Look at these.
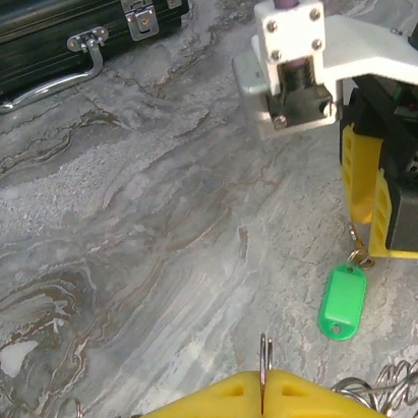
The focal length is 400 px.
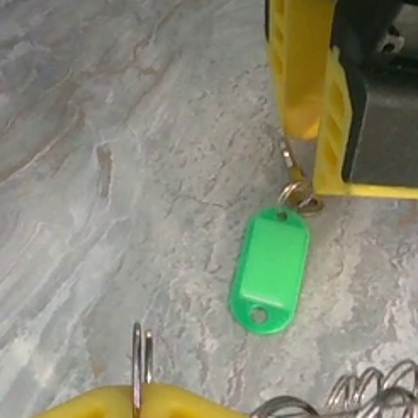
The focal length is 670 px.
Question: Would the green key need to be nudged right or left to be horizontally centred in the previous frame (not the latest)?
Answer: Left

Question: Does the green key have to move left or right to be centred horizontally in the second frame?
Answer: Left

